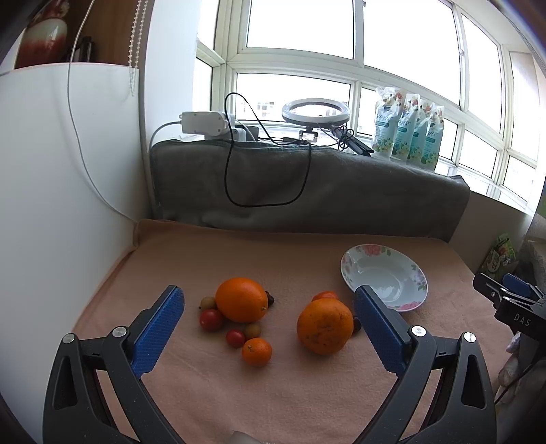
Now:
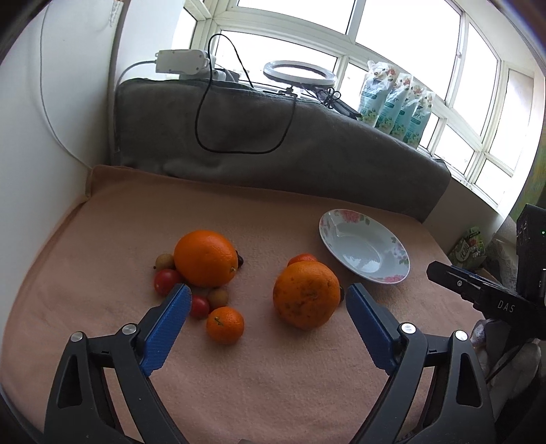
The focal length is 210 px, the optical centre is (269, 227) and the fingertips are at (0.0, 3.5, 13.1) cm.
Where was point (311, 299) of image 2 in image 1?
[326, 330]
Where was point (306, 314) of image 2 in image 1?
[322, 343]
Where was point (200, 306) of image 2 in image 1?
[237, 338]
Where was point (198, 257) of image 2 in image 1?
[235, 299]
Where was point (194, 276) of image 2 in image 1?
[232, 314]
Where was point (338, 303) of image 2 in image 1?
[351, 333]
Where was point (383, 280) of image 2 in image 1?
[400, 308]
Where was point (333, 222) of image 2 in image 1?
[353, 260]
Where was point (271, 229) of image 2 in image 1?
[299, 270]
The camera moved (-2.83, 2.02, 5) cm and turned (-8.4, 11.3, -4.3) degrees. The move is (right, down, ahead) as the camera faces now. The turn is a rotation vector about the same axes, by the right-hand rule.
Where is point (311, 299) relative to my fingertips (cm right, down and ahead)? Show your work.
Match in image 1: (326, 330)
Lens distortion: too large to triangulate
Estimated depth ≈ 19.6 cm
Right of the camera ≈ 4.2 cm
Down from the camera ≈ 7.1 cm
Offset = (right, down, depth) − fingertips = (4.2, 7.1, 19.6) − (0.0, 3.5, 13.1) = (4.2, 3.6, 6.5) cm
If I closed now, would that point be between the fingertips? no
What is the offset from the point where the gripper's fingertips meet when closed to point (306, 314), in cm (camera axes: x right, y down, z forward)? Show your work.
Match in image 1: (322, 343)
Lens distortion: too large to triangulate
Estimated depth ≈ 19.6 cm
Right of the camera ≈ 3.7 cm
Down from the camera ≈ 8.7 cm
Offset = (right, down, depth) − fingertips = (3.7, 8.7, 19.6) − (0.0, 3.5, 13.1) = (3.7, 5.2, 6.5) cm
If I closed now, would that point be between the fingertips? no
